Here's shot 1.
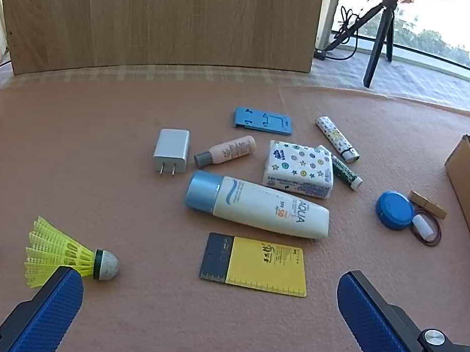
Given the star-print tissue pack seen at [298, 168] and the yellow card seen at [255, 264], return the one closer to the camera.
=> Should be the yellow card.
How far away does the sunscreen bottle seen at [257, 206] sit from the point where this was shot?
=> 28.7 cm, roughly.
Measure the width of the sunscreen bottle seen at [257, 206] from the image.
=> 4.0 cm
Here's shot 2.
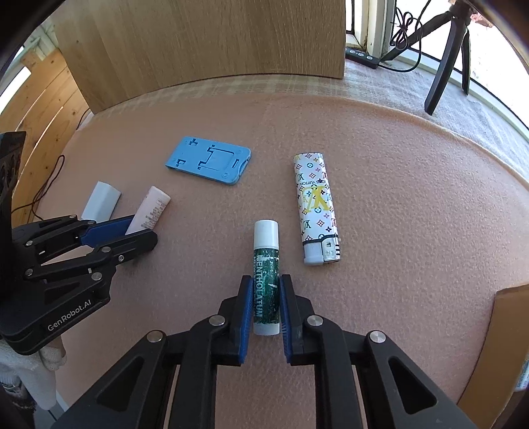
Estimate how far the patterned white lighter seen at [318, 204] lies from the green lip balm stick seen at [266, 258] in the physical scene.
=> Around 4.7 cm.
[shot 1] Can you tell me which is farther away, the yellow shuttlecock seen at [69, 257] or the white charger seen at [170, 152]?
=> The white charger.
